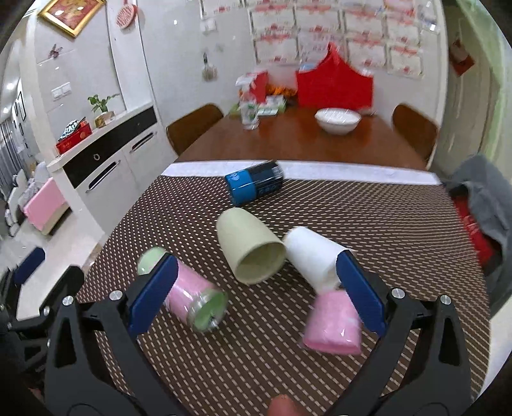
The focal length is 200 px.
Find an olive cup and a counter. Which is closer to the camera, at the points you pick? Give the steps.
Olive cup: at (250, 246), depth: about 23.8 cm
Counter: at (400, 224), depth: about 31.3 cm
Depths: 23.8 < 31.3
Closer to the camera: olive cup
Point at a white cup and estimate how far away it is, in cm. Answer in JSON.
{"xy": [312, 256], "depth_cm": 23.6}
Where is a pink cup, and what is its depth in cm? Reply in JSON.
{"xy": [333, 323], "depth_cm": 16.6}
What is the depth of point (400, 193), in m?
0.38
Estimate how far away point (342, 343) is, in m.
0.15
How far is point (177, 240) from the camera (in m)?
0.36
